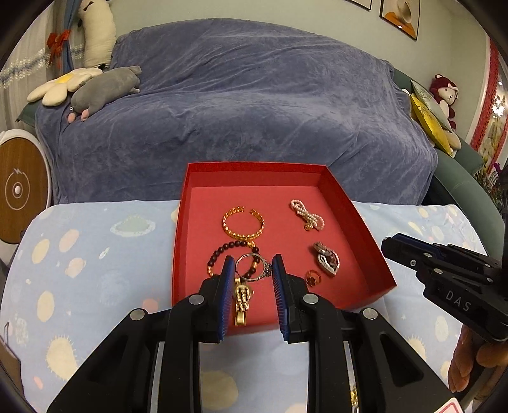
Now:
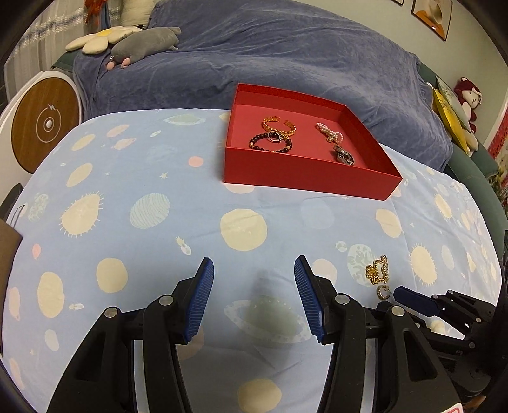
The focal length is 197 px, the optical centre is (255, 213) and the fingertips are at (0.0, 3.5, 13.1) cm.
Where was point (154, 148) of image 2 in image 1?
[105, 279]
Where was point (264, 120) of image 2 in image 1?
[224, 217]
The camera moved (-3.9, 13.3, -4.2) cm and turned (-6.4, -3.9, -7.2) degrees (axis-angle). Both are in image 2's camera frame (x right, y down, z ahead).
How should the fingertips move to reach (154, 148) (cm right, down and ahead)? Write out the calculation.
In image 1: (105, 279)
Lens distortion: too large to triangulate
Estimated depth ≈ 24.7 cm
Right of the camera ≈ -14.6 cm
Down from the camera ≈ -9.4 cm
From the fingertips = (right, down, depth) − fingertips = (-14.6, -9.4, 24.7) − (0.0, 3.5, 13.1) = (-14.6, -12.9, 11.6) cm
Between the fingers? no
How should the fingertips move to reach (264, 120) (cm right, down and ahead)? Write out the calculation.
In image 1: (224, 217)
Lens distortion: too large to triangulate
Estimated depth ≈ 31.4 cm
Right of the camera ≈ 1.5 cm
Down from the camera ≈ -16.0 cm
From the fingertips = (right, down, depth) − fingertips = (1.5, -16.0, 31.4) − (0.0, 3.5, 13.1) = (1.5, -19.5, 18.3) cm
Between the fingers? no
